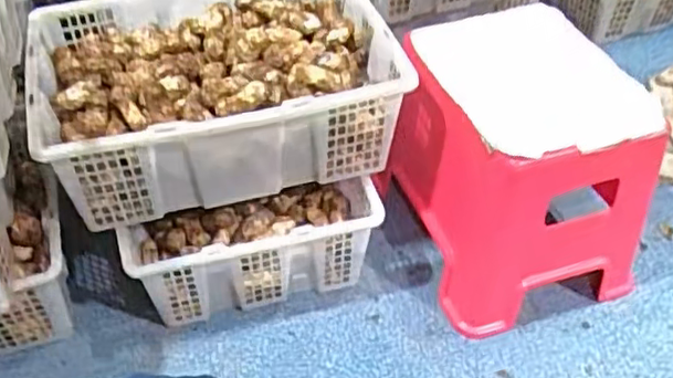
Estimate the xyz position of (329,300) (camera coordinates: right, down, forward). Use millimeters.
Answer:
(-10, 165, 1017)

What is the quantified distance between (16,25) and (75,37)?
0.117m

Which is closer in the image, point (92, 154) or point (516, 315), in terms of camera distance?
point (92, 154)

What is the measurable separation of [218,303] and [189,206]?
0.146 meters

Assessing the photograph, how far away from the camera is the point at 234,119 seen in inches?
31.86

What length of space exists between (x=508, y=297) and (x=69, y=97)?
0.629 meters

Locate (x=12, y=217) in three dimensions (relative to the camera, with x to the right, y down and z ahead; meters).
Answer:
(-0.423, 0.036, 0.878)

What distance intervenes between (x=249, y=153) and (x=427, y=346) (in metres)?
0.371

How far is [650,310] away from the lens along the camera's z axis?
1.001m

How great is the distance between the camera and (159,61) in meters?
0.898

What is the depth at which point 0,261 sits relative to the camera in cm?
77.8

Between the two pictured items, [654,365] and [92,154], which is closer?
[92,154]

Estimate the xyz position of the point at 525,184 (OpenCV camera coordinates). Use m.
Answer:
(0.223, -0.005, 0.835)

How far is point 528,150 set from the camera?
802 millimetres

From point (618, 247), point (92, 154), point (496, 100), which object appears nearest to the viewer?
point (92, 154)

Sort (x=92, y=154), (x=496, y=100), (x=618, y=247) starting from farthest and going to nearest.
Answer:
(x=618, y=247), (x=496, y=100), (x=92, y=154)

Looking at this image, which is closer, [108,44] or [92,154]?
[92,154]

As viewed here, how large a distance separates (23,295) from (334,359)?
1.358ft

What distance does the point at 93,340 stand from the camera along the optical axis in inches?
37.41

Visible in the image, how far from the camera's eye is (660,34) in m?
1.492

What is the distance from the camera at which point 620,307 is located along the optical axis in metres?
1.001

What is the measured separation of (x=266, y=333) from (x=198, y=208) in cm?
20.0

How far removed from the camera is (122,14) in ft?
3.114
